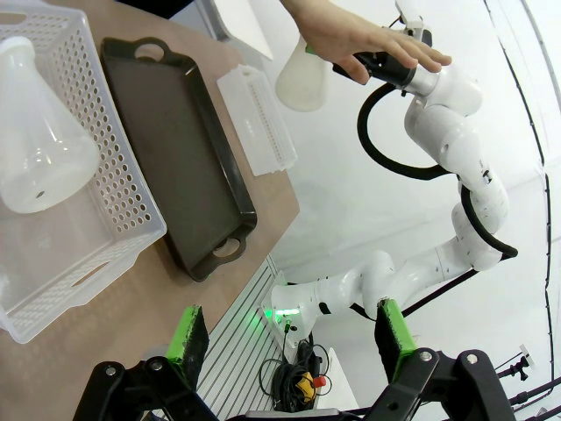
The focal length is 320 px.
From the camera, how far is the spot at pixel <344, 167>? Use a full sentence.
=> The spot at pixel <344, 167> has a depth from the camera of 1722 millimeters.
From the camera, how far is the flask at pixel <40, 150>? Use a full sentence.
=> The flask at pixel <40, 150> has a depth from the camera of 203 millimeters.
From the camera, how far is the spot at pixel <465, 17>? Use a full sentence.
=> The spot at pixel <465, 17> has a depth from the camera of 1188 millimeters.
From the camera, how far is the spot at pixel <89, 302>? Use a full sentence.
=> The spot at pixel <89, 302> has a depth from the camera of 287 millimeters.
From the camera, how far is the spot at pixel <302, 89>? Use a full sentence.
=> The spot at pixel <302, 89> has a depth from the camera of 528 millimeters.
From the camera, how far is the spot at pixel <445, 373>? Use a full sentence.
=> The spot at pixel <445, 373> has a depth from the camera of 87 millimeters.
